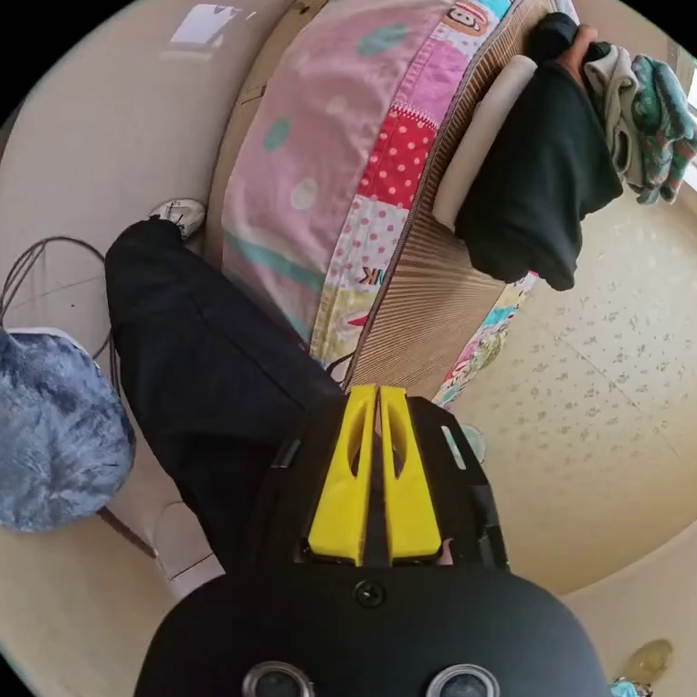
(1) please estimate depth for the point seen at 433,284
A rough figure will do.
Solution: About 549 millimetres
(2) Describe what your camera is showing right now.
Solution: A black gripper with yellow jaws is held over a room with pink patterned bedding on a striped tan surface, a bundle of dark cloth, a person's leg in dark trousers, and a fuzzy grey-blue round seat or cushion.
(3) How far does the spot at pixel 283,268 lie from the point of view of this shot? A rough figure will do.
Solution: About 458 millimetres
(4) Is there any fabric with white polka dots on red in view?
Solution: Yes, there is.
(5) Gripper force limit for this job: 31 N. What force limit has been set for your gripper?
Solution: The gripper force limit is 31 N.
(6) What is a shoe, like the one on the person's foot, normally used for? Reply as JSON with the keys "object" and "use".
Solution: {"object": "shoe", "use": "covering and protecting the foot"}
